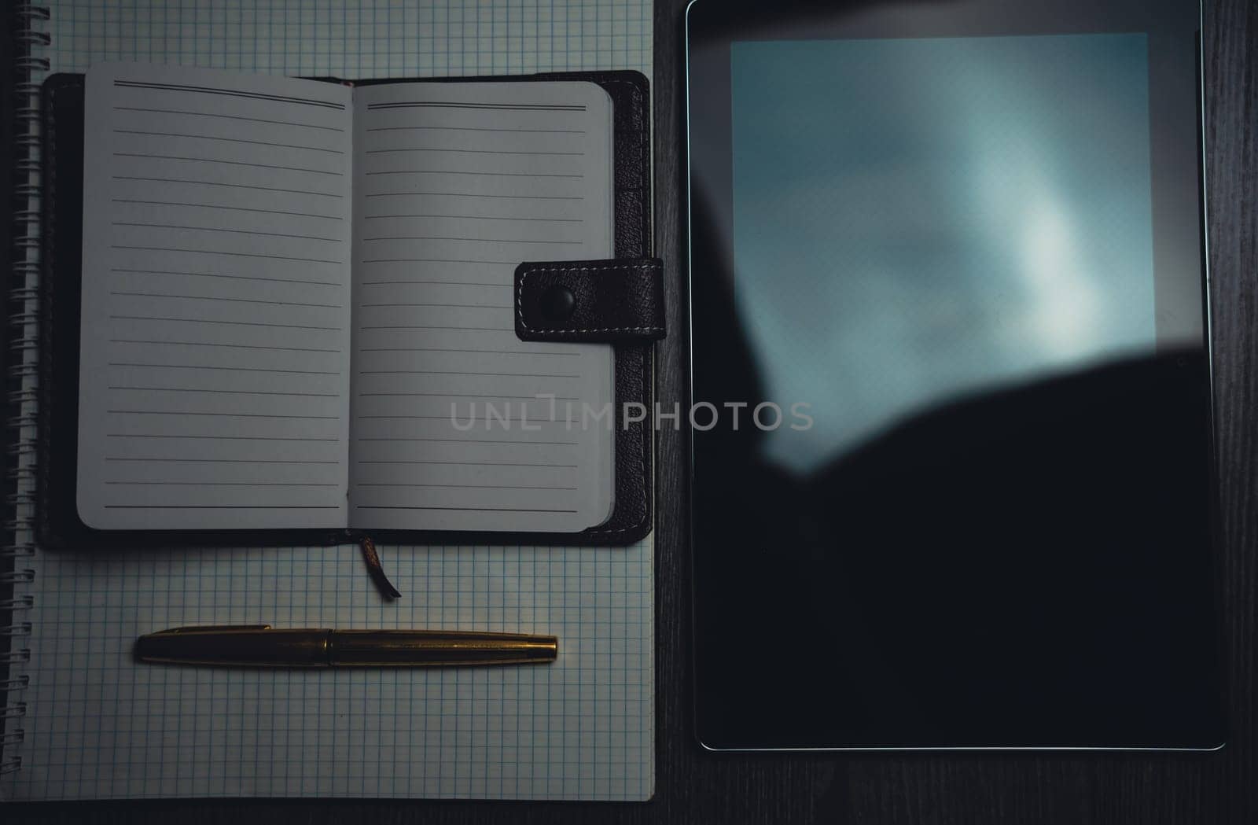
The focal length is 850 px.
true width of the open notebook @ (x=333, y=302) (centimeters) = 16.7
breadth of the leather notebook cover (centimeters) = 20.1
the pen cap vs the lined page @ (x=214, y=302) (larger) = lined page
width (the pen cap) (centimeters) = 1.1
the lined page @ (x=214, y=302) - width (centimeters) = 8.3
